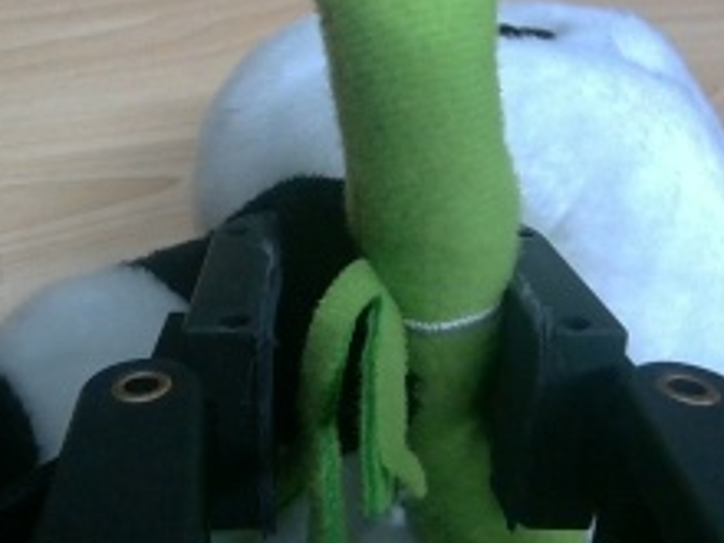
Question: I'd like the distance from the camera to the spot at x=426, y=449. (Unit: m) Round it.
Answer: 0.09 m

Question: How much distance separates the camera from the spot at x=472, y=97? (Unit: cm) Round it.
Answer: 8 cm

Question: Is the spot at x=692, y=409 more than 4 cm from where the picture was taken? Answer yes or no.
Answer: yes

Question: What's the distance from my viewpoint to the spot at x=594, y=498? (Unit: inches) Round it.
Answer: 3 in

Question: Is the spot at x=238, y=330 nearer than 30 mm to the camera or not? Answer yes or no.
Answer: no

